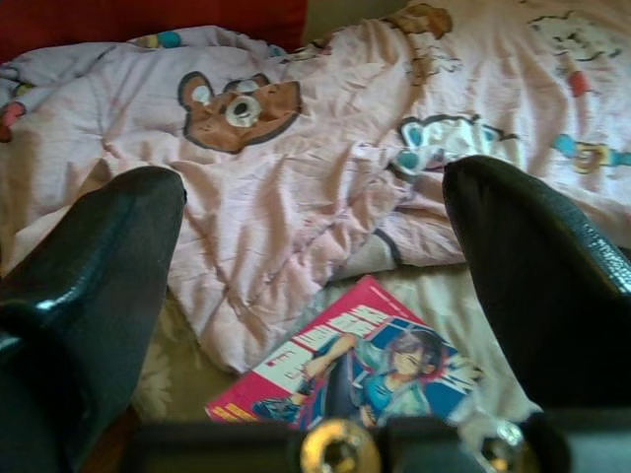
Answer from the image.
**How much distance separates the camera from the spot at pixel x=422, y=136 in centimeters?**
49.9 cm

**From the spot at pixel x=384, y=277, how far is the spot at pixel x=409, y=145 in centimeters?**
19.0 cm

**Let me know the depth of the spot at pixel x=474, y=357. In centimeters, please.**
33.3 cm

